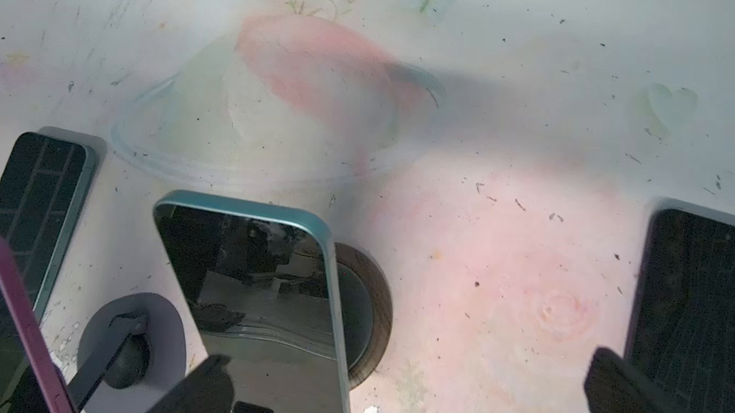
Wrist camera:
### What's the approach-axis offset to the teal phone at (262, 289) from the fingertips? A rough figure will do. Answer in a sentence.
The approach-axis offset between the TCP and the teal phone at (262, 289) is 0.05 metres.

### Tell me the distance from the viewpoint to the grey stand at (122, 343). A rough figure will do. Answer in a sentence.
The grey stand at (122, 343) has a depth from the camera of 0.25 metres.

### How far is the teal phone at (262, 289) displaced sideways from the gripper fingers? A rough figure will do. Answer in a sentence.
The lateral shift required before the jaws line up with the teal phone at (262, 289) is 0.06 metres to the left.

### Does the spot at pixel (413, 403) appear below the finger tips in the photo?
Yes.

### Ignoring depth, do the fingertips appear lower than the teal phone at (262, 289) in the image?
Yes.

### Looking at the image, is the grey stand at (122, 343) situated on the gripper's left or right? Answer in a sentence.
Relative to the gripper, the grey stand at (122, 343) is on the left.

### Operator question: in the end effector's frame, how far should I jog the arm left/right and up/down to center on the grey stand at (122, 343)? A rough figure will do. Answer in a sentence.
In the gripper frame, pointing the fingers straight at the grey stand at (122, 343) calls for a shift of 0.19 metres to the left and 0.13 metres down.

